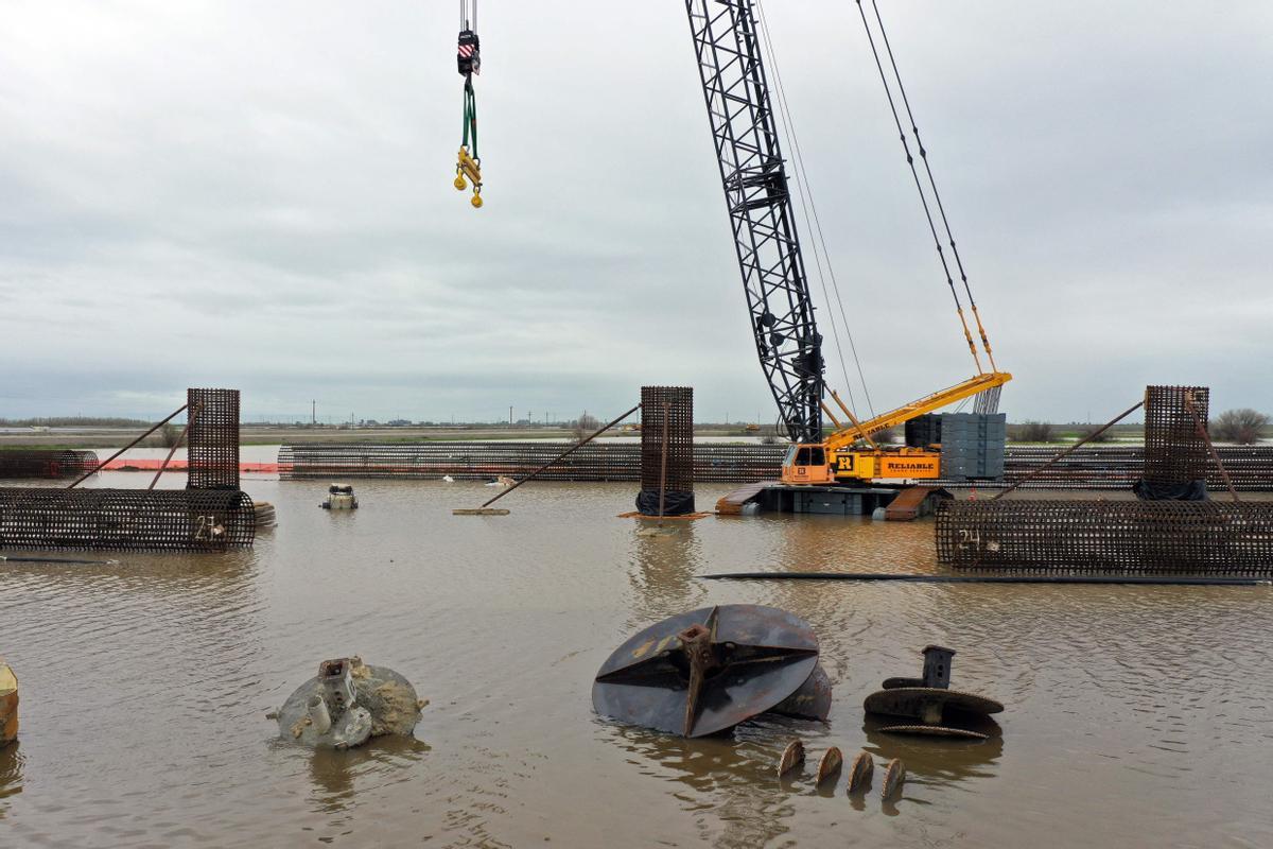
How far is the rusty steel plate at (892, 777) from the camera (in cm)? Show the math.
Edges: (899, 759), (887, 800)
Physical span ≈ 27.6 cm
Span in the image = sqrt((899 - 887)^2 + (800 - 759)^2) = 43 px
Focal length ≈ 940 px
Distance from the camera = focal length * physical span / span in the image = 940 * 27.6 / 43 = 603.3 cm
